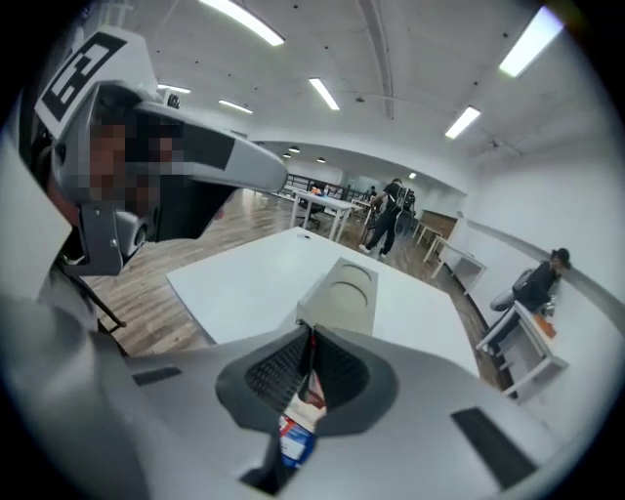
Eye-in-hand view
I'm trying to figure out if the spot at pixel (446, 282) or the spot at pixel (206, 241) is closer to the camera. Which?
Options: the spot at pixel (446, 282) | the spot at pixel (206, 241)
-> the spot at pixel (206, 241)
Please compute the straight-line distance between the spot at pixel (229, 222) and the spot at pixel (225, 141).
Options: 12.08 m | 5.82 m | 2.80 m
-> 2.80 m
depth of the spot at pixel (233, 124)
Options: 3.92 m | 5.96 m
-> 3.92 m
